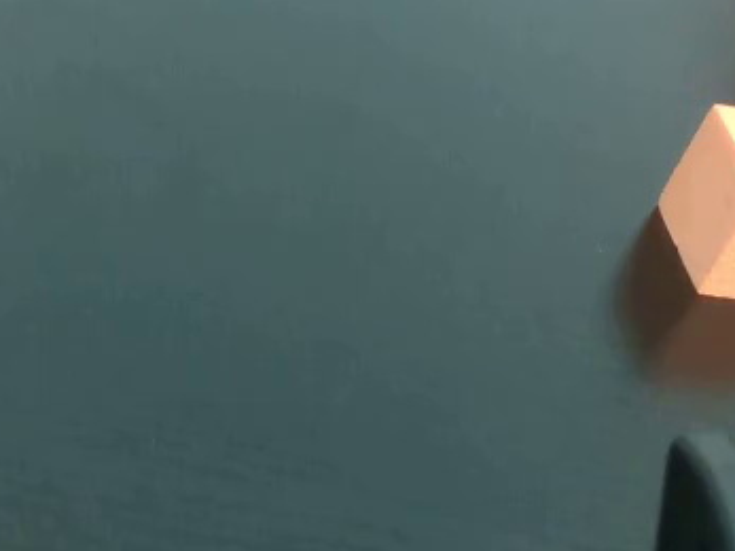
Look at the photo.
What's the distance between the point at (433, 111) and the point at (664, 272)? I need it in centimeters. The estimated distance from the point at (664, 272) to the point at (433, 111) is 8.2 cm.
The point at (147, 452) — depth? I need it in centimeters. The depth of the point at (147, 452) is 26.8 cm.
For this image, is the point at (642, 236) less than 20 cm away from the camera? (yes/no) no
